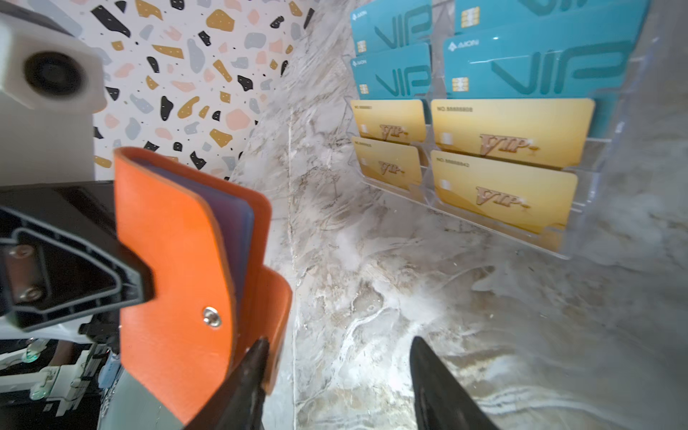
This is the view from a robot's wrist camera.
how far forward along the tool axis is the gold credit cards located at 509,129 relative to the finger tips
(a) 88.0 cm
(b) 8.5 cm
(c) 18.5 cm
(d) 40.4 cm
b
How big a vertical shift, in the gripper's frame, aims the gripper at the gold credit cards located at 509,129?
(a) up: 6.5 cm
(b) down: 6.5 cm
a
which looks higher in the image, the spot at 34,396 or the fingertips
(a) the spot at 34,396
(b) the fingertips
b
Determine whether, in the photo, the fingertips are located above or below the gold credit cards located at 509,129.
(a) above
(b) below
b
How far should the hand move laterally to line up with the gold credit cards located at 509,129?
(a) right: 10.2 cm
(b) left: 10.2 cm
a
